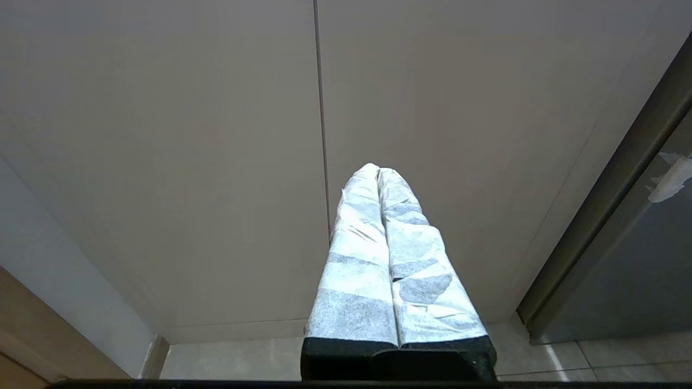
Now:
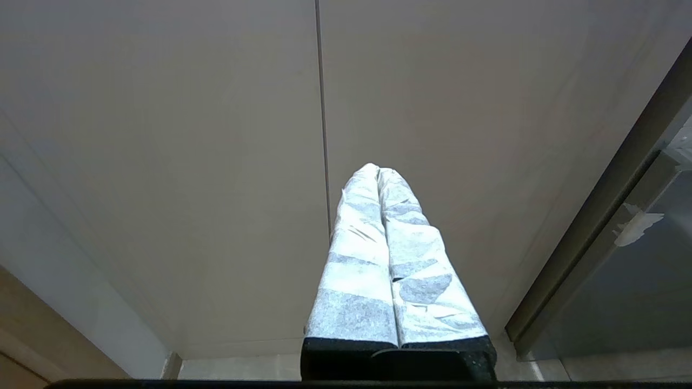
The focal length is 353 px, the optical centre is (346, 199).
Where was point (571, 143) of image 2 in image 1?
[597, 89]
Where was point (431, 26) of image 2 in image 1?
out of view
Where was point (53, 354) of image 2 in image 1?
[19, 328]
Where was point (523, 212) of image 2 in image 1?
[540, 173]
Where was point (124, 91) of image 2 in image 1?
[89, 15]
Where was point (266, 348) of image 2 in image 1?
[260, 331]
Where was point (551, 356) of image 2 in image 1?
[566, 339]
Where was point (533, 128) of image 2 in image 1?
[555, 69]
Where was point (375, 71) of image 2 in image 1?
out of view
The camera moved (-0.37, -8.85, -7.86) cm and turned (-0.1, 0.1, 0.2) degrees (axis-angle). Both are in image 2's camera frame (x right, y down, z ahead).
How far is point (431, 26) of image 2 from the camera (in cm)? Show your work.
In image 1: out of view, so can't triangulate
Depth ≈ 54.7 cm
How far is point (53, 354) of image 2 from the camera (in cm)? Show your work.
In image 1: (19, 328)
Lens distortion: small
Without the rotation = (19, 328) rotated by (0.1, -0.1, -0.2) degrees = (19, 329)
Shift in x = 19 - 53 = -34 px
Pixels from centre = 19 - 346 = -327 px
Depth = (focal length * move right - pixels from centre * move ahead) / shift = (353 * (-0.37) - (-327) * (-7.86)) / (-34) = (-130.61 - 2570.22) / (-34) = -2700.83 / (-34) = 79.4 cm
